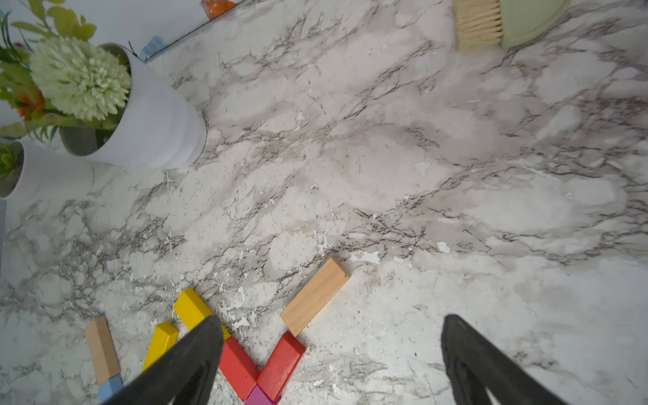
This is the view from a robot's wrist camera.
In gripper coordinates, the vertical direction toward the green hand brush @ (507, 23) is up.
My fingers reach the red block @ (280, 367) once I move 5.3 cm left, 18.4 cm down and 8.8 cm forward.
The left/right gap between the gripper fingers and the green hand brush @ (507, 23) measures 18.1 cm right.
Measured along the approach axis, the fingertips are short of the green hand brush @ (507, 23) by 21.7 cm.
